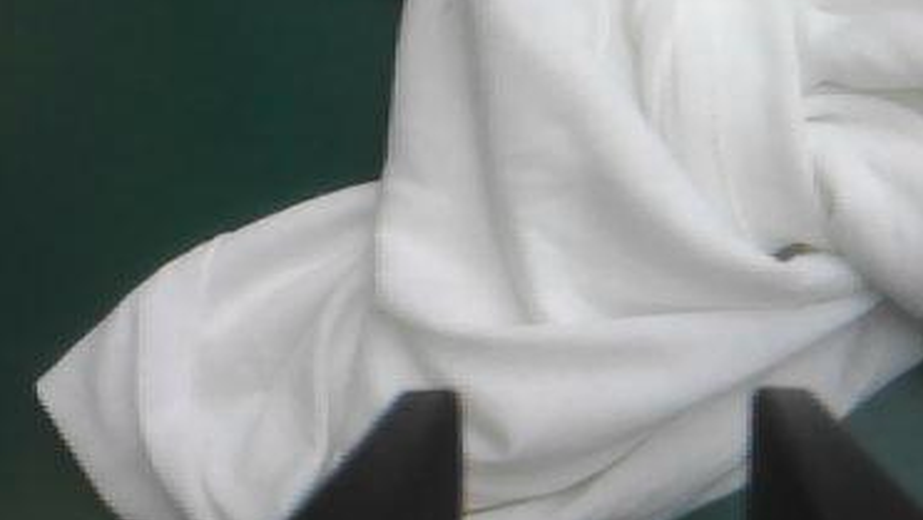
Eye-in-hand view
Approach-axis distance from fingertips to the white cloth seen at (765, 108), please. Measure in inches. Close to 5 inches.
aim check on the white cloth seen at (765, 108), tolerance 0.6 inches nope
